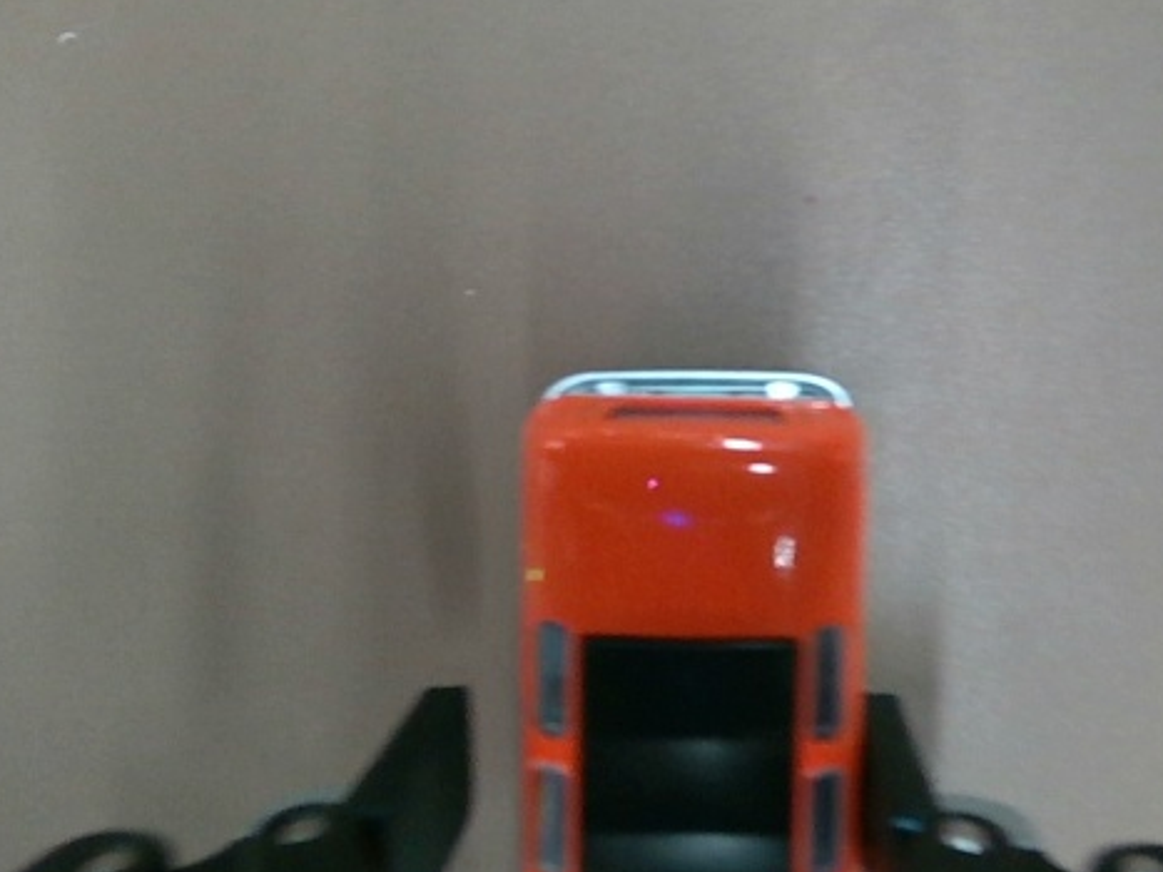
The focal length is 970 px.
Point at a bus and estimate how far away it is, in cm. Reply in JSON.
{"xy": [691, 497], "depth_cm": 12.8}
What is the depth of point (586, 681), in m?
0.13
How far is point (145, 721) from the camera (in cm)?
16.5
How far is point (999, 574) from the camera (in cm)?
17.0
